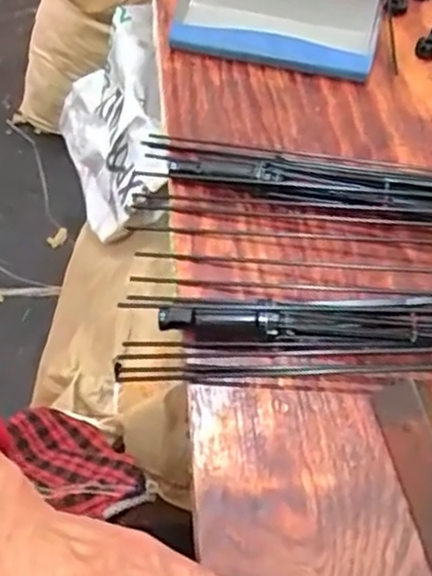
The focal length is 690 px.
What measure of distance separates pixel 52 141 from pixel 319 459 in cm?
132.0

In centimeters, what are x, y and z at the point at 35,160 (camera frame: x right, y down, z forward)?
(-41.7, -29.3, 154.6)

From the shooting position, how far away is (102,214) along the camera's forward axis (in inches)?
43.01

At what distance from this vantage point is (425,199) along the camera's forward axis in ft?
1.491

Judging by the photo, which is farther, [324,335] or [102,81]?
[102,81]

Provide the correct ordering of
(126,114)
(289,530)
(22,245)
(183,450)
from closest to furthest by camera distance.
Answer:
(289,530) → (183,450) → (126,114) → (22,245)

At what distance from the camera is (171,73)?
21.57 inches

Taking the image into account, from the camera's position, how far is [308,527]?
0.369 metres

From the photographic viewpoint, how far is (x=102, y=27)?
1.232 metres

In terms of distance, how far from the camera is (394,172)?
0.456 metres

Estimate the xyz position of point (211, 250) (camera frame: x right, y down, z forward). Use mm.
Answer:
(-3, -25, 455)

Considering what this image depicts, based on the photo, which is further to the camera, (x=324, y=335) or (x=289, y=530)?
(x=324, y=335)

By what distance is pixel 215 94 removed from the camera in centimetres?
53.5

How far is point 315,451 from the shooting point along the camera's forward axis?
1.278 feet

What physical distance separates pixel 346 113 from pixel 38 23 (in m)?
1.112

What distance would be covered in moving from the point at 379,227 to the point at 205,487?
0.661 feet

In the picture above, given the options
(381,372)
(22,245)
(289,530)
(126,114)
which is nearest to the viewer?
(289,530)

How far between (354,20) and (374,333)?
0.978 ft

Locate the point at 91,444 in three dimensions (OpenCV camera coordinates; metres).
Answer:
(-0.108, 0.133, 0.606)

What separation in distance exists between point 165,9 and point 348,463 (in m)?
0.421

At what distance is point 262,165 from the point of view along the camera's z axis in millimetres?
472

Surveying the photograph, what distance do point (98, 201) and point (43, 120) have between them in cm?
59.3

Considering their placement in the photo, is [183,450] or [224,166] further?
[183,450]
